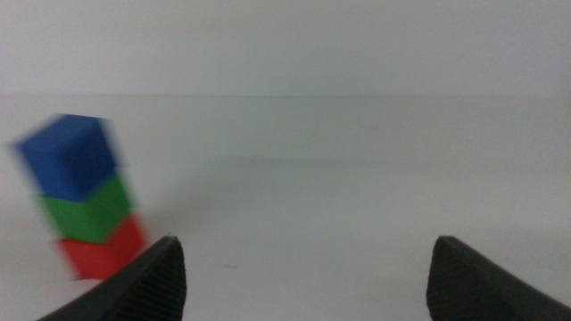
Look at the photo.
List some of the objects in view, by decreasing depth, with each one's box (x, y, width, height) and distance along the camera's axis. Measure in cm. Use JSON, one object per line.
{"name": "red cube", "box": [57, 214, 88, 66], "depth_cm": 36.6}
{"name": "green cube", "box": [39, 174, 92, 69], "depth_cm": 34.0}
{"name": "blue cube", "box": [17, 115, 100, 87], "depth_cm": 30.9}

